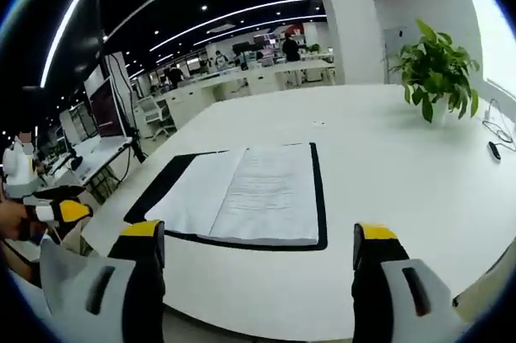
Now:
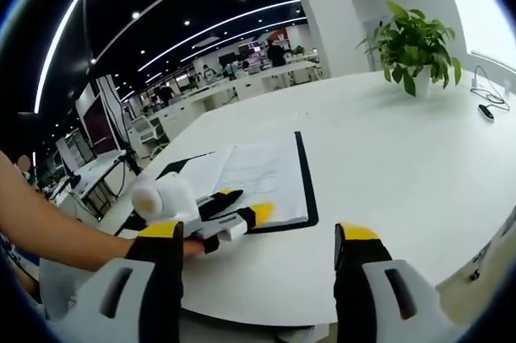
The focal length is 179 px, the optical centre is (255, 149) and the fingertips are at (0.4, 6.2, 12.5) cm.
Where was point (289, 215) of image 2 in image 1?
[300, 234]
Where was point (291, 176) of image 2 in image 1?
[304, 191]
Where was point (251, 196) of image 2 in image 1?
[263, 209]
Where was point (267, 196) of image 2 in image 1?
[279, 211]
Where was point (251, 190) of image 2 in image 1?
[263, 202]
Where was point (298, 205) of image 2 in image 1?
[309, 224]
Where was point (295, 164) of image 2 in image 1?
[308, 179]
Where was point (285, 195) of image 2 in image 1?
[297, 212]
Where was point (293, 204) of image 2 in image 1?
[304, 222]
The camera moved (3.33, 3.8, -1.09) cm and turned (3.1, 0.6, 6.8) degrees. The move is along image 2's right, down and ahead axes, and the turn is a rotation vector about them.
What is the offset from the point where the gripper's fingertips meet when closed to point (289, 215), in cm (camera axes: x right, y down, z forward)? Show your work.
Match in image 1: (300, 234)
Lens distortion: too large to triangulate
Depth by eye: about 24.9 cm
Right of the camera: about 5.0 cm
Down from the camera: about 9.8 cm
Offset = (right, down, depth) - fingertips = (5.0, 9.8, 24.9) - (0.4, 6.2, 12.5) = (4.6, 3.6, 12.4) cm
Between the fingers? no
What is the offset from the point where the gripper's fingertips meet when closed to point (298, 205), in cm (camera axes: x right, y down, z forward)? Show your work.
Match in image 1: (309, 224)
Lens distortion: too large to triangulate
Depth by eye: about 26.0 cm
Right of the camera: about 6.6 cm
Down from the camera: about 8.6 cm
Offset = (right, down, depth) - fingertips = (6.6, 8.6, 26.0) - (0.4, 6.2, 12.5) = (6.2, 2.4, 13.5) cm
Between the fingers? no
